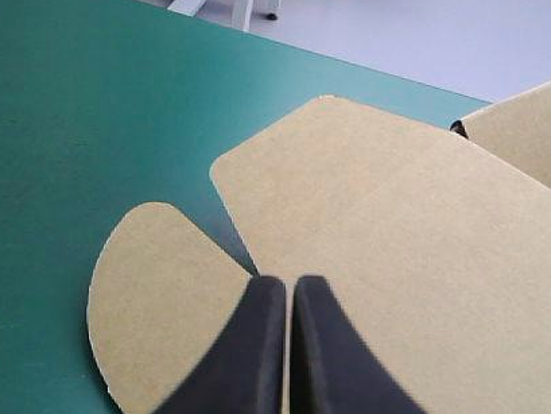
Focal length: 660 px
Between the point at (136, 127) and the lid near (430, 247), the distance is 28.6 cm.
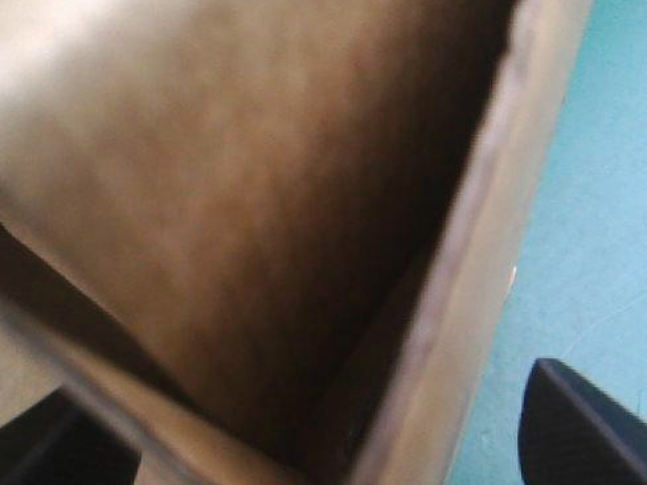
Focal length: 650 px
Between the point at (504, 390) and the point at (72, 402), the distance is 14.8 cm.
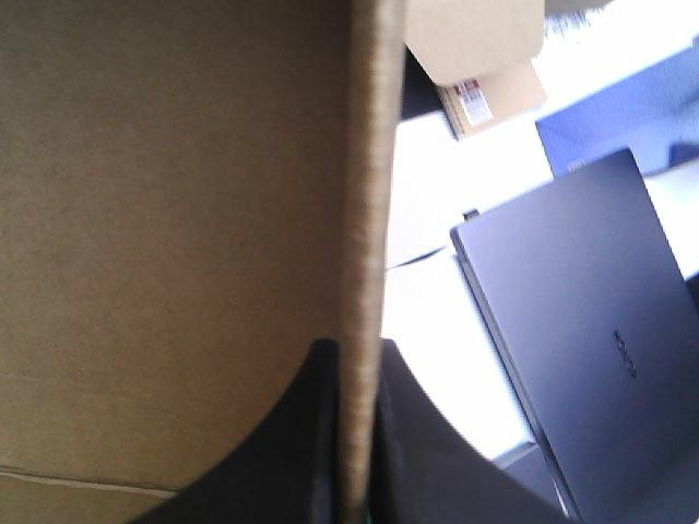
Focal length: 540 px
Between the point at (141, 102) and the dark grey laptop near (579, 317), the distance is 45.9 cm.
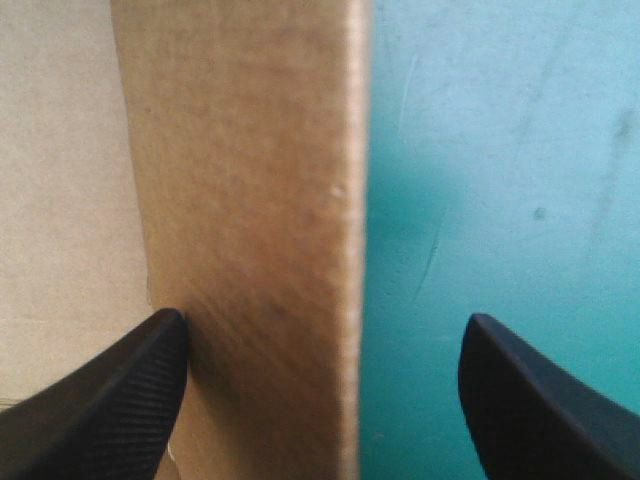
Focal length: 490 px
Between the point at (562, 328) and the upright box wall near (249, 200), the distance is 14.0 cm.
